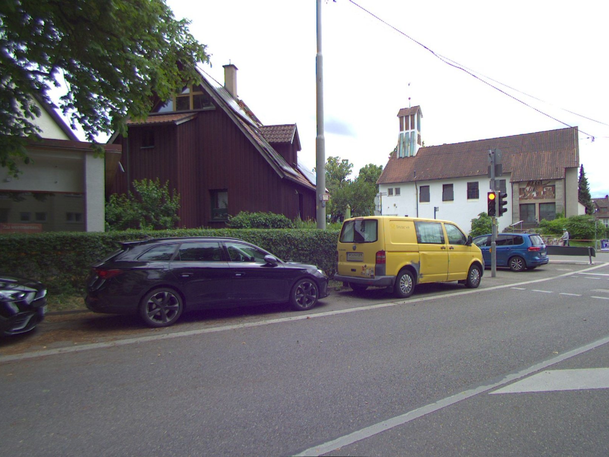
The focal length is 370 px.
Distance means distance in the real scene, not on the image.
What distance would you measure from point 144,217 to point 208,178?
3029mm

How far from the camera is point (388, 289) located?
9093mm

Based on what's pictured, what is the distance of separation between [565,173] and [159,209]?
149 feet

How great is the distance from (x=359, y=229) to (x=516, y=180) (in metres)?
41.7

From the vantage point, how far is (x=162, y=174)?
1585cm

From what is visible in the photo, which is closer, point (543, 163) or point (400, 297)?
point (400, 297)

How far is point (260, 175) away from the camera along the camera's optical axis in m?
16.2

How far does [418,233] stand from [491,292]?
234 cm

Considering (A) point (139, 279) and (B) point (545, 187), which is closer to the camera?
(A) point (139, 279)

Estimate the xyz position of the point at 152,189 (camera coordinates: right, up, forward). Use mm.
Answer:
(-5458, 1368, 13927)

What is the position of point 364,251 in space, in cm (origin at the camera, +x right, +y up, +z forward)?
(146, -54, 898)

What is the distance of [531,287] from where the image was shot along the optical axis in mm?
9858

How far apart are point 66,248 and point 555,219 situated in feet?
135

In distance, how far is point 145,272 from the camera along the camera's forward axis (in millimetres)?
6220

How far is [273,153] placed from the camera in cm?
1611

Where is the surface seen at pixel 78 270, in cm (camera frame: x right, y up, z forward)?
(-483, -87, 837)

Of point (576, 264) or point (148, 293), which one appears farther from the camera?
point (576, 264)

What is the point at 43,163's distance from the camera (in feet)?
40.5

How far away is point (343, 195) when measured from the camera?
20641 mm

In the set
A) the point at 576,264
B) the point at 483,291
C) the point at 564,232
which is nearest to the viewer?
the point at 483,291

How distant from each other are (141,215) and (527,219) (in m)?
43.2

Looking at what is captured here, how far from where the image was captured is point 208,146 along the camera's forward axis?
16893 mm

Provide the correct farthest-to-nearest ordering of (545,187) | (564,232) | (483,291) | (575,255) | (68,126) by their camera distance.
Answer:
(545,187), (564,232), (575,255), (483,291), (68,126)
